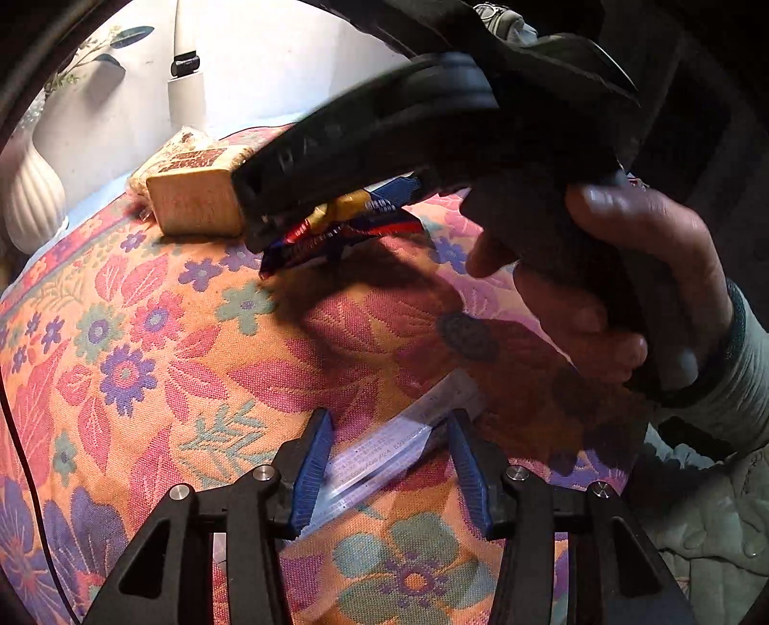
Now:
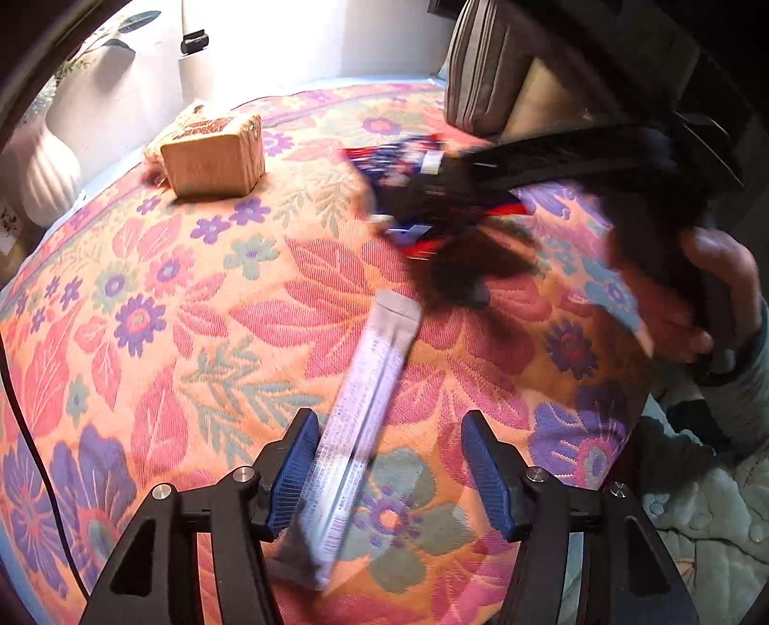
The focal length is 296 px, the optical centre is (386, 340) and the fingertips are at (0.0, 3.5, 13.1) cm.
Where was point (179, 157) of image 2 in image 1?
[166, 191]
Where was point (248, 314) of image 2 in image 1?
[248, 374]
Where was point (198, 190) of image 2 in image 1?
[186, 228]
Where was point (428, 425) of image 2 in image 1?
[448, 486]
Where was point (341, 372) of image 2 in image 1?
[355, 438]
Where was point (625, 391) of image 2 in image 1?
[625, 426]
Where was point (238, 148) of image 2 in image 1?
[229, 185]
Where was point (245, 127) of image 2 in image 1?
[236, 161]
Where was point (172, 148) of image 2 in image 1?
[159, 181]
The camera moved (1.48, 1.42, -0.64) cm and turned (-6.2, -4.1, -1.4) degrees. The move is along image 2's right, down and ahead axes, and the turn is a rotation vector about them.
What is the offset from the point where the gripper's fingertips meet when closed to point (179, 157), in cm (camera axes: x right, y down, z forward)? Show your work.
In image 1: (166, 191)
Lens distortion: too large to triangulate
Depth ~ 14.0 cm
Right of the camera ~ -14.6 cm
Down from the camera ~ -12.8 cm
From the fingertips = (right, down, depth) - fingertips = (-14.6, -12.8, 14.0) - (0.0, 3.5, 13.1) = (-14.6, -16.3, 0.9) cm
Between the fingers? no
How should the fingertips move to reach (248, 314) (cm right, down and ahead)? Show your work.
In image 1: (248, 374)
Lens distortion: too large to triangulate
Depth ~ 14.0 cm
Right of the camera ~ -7.1 cm
Down from the camera ~ -1.3 cm
From the fingertips = (right, down, depth) - fingertips = (-7.1, -1.3, 14.0) - (0.0, 3.5, 13.1) = (-7.1, -4.8, 0.9) cm
Between the fingers? no
